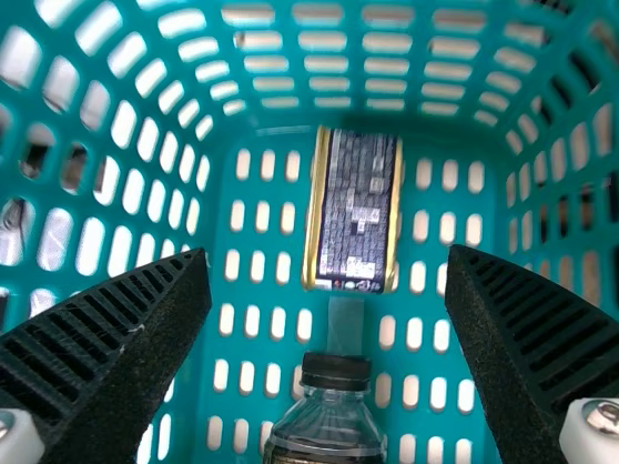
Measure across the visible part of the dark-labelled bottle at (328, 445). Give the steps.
Actual size ≈ 6.2 cm
Edges: (266, 441), (384, 449)
Size in pixels = √((384 − 266)² + (449 − 441)²) = 118 px
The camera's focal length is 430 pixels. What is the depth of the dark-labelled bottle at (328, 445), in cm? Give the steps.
Depth = focal length × actual size ÷ size in pixels = 430 × 6.2 ÷ 118 = 22.6 cm
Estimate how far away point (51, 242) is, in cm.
17.6
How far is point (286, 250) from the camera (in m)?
0.30
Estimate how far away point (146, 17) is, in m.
0.20
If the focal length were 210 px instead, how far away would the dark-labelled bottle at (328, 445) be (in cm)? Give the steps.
Depth = focal length × actual size ÷ size in pixels = 210 × 6.2 ÷ 118 = 11.0 cm
